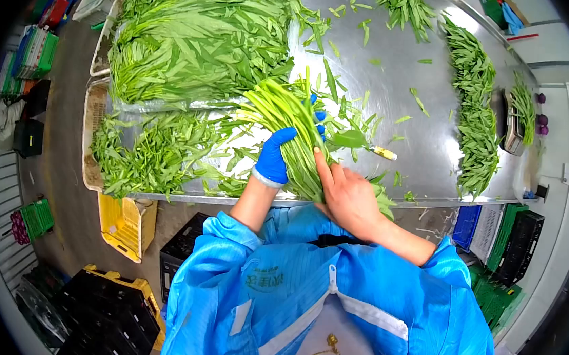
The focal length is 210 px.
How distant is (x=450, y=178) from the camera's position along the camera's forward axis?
2.095 ft

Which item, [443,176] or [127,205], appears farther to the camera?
[127,205]

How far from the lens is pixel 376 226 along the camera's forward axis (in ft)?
1.002

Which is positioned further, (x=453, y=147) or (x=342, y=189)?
(x=453, y=147)

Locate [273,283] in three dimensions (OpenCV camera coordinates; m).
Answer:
(-0.014, 0.132, 0.237)

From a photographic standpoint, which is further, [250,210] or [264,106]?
[250,210]

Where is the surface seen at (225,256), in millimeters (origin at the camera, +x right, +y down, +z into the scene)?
(-106, 141, 344)

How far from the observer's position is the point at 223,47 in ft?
1.263

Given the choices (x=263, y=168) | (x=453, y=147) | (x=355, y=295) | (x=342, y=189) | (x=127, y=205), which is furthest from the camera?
(x=127, y=205)

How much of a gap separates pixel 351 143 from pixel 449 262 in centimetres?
29.5

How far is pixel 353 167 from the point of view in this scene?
2.008 ft

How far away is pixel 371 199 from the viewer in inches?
12.40

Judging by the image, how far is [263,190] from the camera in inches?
15.16

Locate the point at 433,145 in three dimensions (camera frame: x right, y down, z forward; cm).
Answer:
(54.1, -12.1, 61.2)

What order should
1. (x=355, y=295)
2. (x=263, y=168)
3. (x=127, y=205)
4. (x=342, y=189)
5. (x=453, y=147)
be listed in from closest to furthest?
(x=355, y=295) < (x=342, y=189) < (x=263, y=168) < (x=453, y=147) < (x=127, y=205)

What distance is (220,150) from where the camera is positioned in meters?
0.582

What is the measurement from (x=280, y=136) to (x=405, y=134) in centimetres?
50.4

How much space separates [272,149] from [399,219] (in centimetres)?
152.4

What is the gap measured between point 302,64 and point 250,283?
1.874ft

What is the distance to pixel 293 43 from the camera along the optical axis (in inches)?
19.69

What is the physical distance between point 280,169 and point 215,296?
0.237 metres

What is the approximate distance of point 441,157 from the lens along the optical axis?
0.620 m

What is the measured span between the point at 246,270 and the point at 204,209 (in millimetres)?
1206
